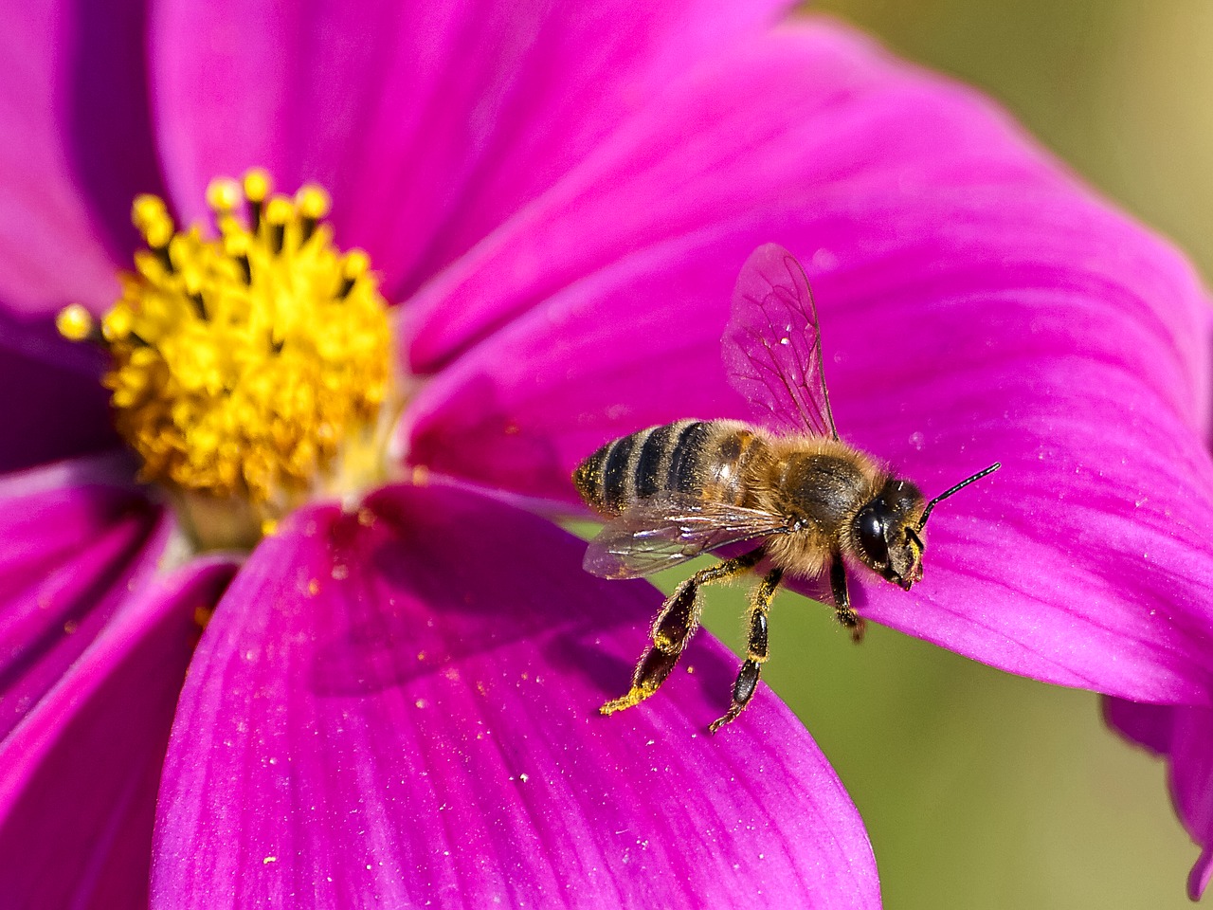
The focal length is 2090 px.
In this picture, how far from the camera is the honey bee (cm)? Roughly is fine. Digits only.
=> 7
